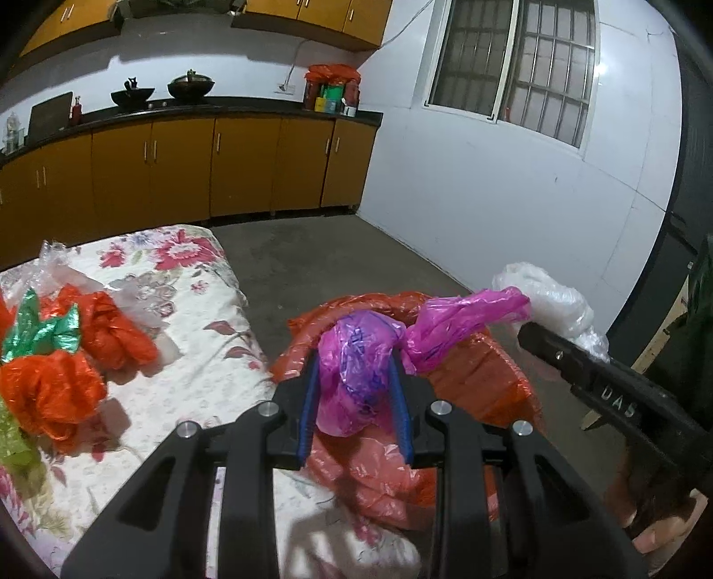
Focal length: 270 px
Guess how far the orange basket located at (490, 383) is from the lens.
About 0.313 meters
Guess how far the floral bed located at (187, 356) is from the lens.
About 0.216 meters
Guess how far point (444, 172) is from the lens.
About 1.474 meters
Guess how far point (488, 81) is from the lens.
About 1.212 meters
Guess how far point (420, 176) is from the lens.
About 1.629 meters
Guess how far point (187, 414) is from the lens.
About 0.172 meters
